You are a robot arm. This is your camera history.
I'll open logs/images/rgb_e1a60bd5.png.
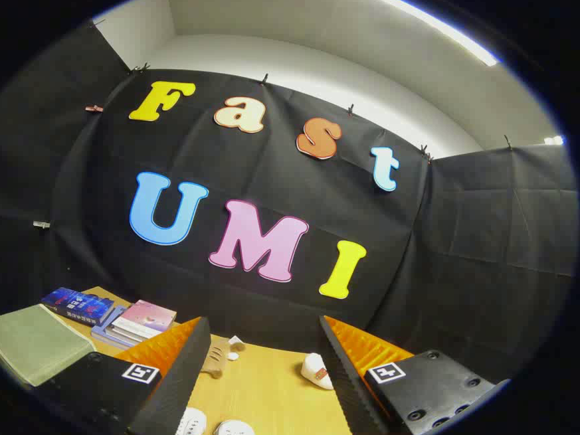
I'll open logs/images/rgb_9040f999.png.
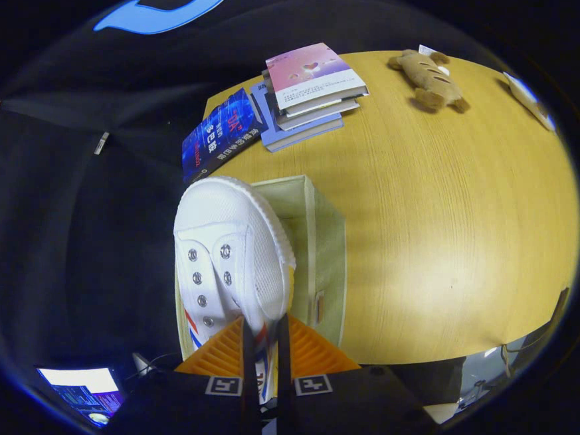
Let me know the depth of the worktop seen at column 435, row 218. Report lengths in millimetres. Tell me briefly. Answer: It's 288 mm away.
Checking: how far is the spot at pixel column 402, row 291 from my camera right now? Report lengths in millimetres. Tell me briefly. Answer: Somewhere near 287 mm.
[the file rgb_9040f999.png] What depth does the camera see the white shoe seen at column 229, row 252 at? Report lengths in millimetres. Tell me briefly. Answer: 124 mm from the camera.
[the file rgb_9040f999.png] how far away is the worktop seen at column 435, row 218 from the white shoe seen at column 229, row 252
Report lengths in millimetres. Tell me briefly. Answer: 312 mm or so.
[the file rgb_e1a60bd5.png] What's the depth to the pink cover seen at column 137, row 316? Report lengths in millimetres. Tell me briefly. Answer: 516 mm or so.
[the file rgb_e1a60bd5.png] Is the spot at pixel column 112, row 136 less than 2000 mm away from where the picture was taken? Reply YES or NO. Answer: YES
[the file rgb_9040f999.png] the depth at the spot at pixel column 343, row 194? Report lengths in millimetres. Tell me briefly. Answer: The spot at pixel column 343, row 194 sits about 367 mm away.
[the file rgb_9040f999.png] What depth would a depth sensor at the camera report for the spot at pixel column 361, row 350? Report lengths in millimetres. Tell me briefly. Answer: Roughly 287 mm from the viewpoint.
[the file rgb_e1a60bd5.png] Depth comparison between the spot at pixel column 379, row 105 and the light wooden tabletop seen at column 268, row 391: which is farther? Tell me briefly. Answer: The spot at pixel column 379, row 105, by depth.
